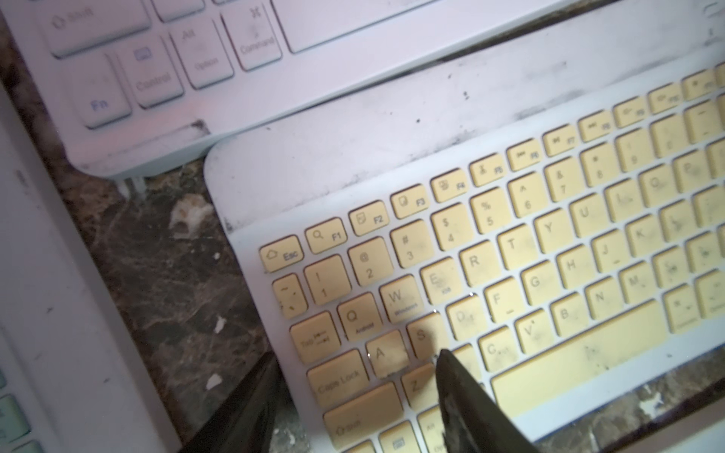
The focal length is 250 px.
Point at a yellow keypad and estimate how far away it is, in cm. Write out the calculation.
Position in the image: (368, 255)
Opposite edges: (364, 242), (378, 280)
Apparent size = √((378 − 364)² + (280 − 242)²) = 40 px
Actual size ≈ 1.3 cm
Depth = focal length × actual size ÷ apparent size = 250 × 1.3 ÷ 40 = 8.1 cm
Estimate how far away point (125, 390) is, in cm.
8.7
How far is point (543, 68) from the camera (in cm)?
9.6
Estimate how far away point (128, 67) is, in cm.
7.9
